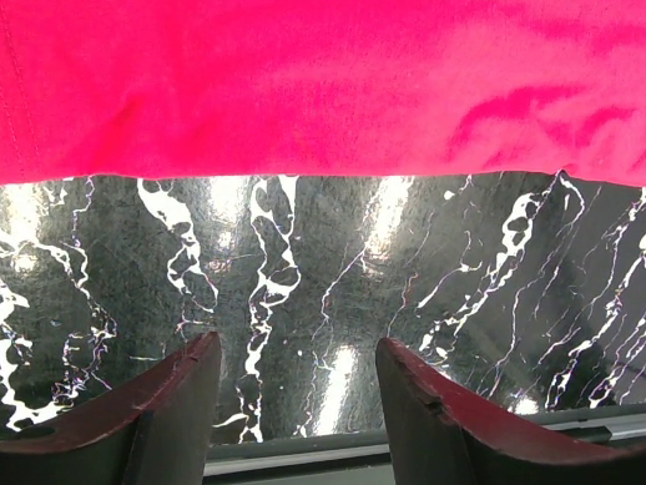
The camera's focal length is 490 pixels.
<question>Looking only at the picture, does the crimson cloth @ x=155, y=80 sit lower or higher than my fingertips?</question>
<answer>Higher.</answer>
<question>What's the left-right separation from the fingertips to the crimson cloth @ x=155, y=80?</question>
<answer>Left by 5.9 cm.</answer>
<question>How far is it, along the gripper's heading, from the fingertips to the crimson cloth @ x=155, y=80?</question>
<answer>10.6 cm.</answer>
